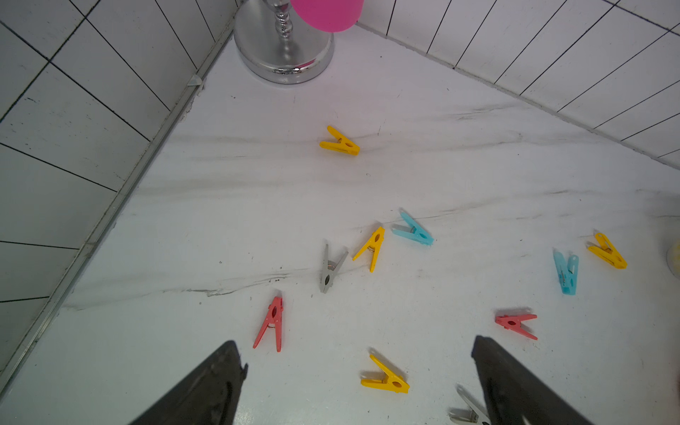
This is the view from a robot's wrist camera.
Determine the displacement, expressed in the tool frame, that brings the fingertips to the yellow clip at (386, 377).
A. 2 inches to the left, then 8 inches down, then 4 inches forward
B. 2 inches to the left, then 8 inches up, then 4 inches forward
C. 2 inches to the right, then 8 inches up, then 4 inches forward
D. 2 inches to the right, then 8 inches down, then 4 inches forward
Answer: D
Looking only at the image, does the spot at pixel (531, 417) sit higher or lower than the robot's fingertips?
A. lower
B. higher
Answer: A
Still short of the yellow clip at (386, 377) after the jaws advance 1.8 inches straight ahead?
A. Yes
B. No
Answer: A
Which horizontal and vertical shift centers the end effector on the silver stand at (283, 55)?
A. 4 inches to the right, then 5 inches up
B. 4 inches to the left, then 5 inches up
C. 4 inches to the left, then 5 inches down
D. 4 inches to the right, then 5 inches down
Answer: B
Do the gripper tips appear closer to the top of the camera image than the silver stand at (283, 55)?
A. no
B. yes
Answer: A
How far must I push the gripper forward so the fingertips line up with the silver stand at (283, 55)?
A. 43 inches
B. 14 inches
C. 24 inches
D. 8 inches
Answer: B
